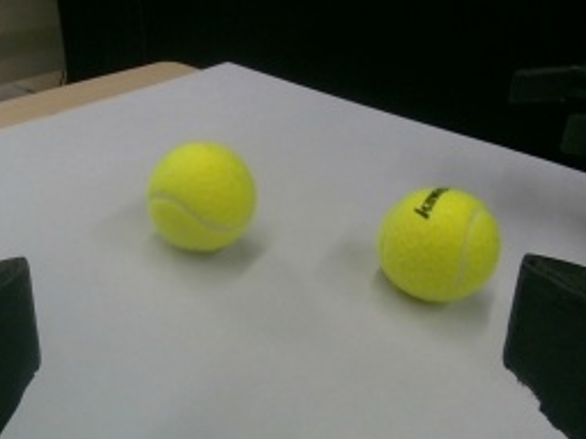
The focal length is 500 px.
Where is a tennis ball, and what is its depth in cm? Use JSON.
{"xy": [437, 240], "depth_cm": 26.3}
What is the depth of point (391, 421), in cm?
22.8
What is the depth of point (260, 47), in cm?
113.8
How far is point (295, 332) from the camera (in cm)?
26.9
